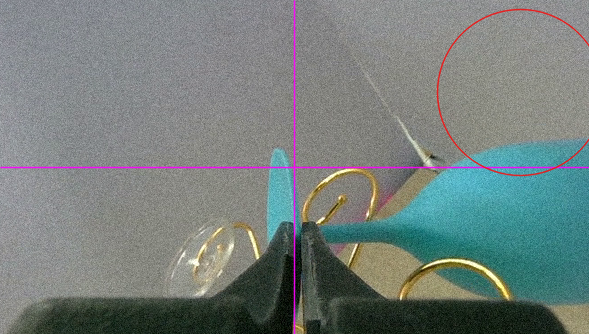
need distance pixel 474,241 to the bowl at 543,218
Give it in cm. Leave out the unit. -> 2.6
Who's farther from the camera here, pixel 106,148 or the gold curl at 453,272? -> pixel 106,148
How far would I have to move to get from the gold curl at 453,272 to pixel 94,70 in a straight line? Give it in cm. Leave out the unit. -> 49.9
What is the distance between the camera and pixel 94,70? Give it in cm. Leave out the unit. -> 50.3
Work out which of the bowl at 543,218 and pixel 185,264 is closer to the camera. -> bowl at 543,218
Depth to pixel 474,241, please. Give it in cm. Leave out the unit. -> 15.4
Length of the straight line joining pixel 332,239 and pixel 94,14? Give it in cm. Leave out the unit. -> 47.7
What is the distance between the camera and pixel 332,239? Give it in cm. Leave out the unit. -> 15.1
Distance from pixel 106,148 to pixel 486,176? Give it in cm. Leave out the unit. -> 50.1
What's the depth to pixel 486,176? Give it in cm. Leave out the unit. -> 16.3
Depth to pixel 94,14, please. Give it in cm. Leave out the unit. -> 48.8
